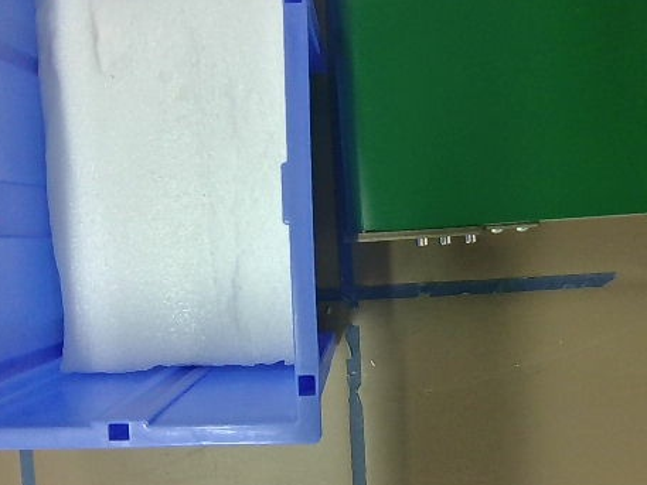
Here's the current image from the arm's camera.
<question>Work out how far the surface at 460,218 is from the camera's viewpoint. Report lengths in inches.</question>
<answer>15.1 in</answer>
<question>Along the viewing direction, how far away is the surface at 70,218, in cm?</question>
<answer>43.9 cm</answer>
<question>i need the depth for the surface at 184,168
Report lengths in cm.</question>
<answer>43.5 cm</answer>
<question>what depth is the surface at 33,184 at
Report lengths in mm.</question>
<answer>430 mm</answer>
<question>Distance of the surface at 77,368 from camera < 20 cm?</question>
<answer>no</answer>
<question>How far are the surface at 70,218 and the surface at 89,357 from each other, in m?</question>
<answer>0.092 m</answer>
